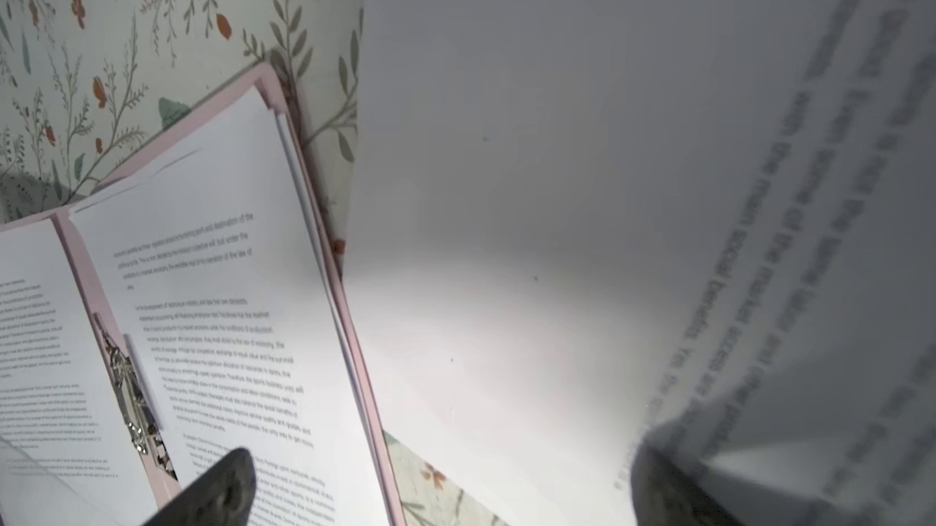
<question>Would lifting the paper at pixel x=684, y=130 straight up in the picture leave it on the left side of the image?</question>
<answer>No</answer>
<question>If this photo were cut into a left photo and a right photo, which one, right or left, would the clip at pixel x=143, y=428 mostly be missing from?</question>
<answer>Right</answer>
